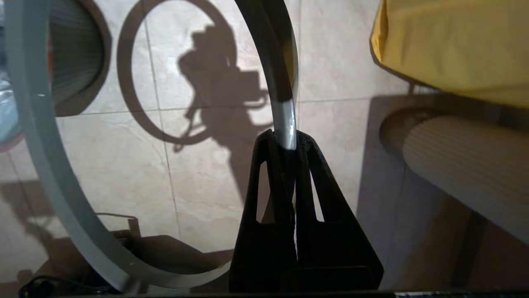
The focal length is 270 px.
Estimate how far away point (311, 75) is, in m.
0.59
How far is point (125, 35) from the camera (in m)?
0.51
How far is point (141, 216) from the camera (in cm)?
64.4
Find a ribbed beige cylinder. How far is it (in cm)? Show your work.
Position in the image: (462, 165)
Edges: (460, 201), (506, 129)
Apparent span = √((506 - 460)² + (201 - 129)²) = 85 px
Actual span ≈ 14.3 cm
Distance = focal length · actual span / apparent span = 270 · 14.3 / 85 = 45.4 cm
